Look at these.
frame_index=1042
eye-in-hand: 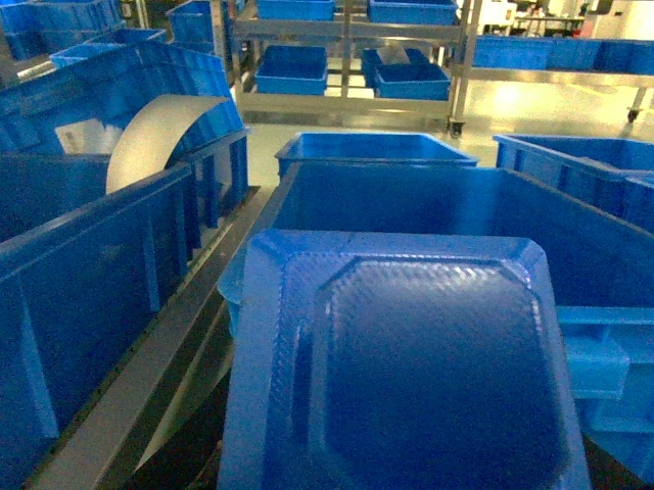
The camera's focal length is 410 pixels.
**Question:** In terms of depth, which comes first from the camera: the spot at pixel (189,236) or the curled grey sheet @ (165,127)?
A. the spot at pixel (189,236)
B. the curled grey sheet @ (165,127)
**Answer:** B.

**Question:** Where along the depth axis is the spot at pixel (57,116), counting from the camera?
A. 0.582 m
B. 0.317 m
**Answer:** A.

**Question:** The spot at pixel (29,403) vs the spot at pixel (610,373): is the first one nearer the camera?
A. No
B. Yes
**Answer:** A.

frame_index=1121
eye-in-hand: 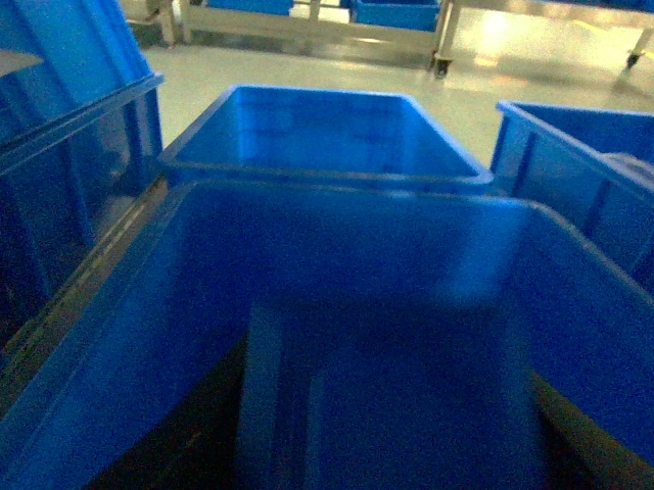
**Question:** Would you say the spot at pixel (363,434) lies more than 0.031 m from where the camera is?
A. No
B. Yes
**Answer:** B.

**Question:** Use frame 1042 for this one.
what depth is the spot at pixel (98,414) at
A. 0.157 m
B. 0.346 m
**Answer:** B.

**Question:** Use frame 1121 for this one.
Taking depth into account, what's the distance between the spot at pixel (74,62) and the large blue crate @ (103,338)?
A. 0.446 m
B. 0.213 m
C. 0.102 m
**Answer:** A.

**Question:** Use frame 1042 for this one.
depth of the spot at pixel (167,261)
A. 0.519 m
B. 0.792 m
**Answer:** A.

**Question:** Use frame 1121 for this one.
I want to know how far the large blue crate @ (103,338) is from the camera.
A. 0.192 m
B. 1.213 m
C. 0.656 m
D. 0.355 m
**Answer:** A.

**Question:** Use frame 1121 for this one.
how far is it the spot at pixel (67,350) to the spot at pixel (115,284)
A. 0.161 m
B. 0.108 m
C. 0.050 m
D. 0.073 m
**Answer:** C.

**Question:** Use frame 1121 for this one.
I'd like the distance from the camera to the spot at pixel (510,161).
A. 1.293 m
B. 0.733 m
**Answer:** B.

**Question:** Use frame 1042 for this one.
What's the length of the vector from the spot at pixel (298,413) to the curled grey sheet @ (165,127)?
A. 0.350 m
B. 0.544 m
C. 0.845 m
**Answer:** B.

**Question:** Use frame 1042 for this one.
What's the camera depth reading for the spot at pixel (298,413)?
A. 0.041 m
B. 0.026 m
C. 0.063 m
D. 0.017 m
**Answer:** C.

